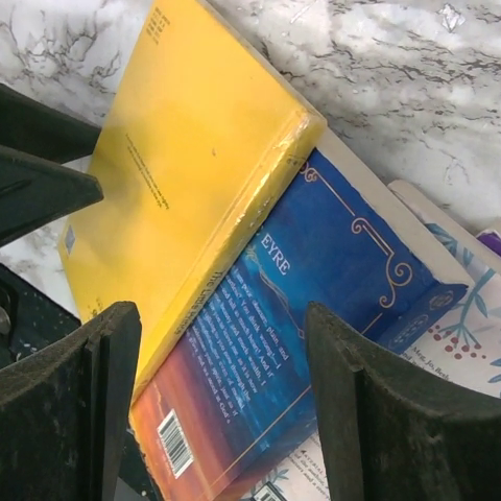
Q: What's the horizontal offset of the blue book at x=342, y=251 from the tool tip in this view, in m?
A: 0.046 metres to the right
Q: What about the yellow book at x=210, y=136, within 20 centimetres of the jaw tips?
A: Yes
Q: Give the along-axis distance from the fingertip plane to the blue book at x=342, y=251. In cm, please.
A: 3.1 centimetres
